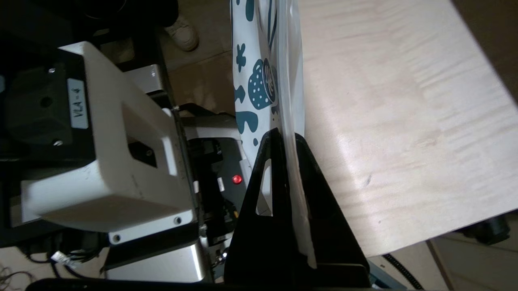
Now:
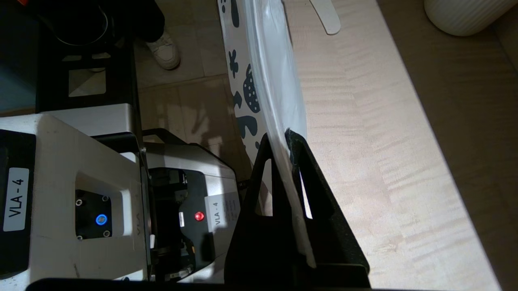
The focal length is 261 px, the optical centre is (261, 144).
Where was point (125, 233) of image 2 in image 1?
[171, 173]
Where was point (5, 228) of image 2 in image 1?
[72, 125]
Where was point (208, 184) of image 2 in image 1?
[240, 148]
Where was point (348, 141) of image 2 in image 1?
[372, 47]
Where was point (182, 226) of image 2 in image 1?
[222, 190]
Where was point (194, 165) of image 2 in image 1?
[226, 132]
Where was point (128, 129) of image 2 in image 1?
[160, 87]
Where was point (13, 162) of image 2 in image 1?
[69, 75]
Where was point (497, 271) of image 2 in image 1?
out of view
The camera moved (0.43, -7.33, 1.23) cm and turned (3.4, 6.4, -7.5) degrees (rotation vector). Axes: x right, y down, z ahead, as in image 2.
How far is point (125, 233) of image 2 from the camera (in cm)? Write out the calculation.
In image 1: (171, 173)
Lens distortion: small
Corrected for the turn = (171, 173) rotated by (-3.4, -6.4, 7.5) degrees = (132, 176)
Disparity in y = 176 - 233 = -57 px
Pixels from centre = 176 - 144 = 32 px
Depth = (focal length * move down - pixels from centre * move ahead) / disparity = (261 * (-7.33) - 32 * 1.23) / (-57) = (-1913.13 - 39.36) / (-57) = -1952.49 / (-57) = 34.3 cm
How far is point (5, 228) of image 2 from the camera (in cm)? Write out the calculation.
In image 1: (72, 125)
Lens distortion: small
Corrected for the turn = (72, 125) rotated by (-3.4, -6.4, 7.5) degrees = (28, 111)
Disparity in y = 111 - 228 = -117 px
Pixels from centre = 111 - 144 = -33 px
Depth = (focal length * move down - pixels from centre * move ahead) / disparity = (261 * (-7.33) - (-33) * 1.23) / (-117) = (-1913.13 - (-40.59)) / (-117) = -1872.54 / (-117) = 16.0 cm
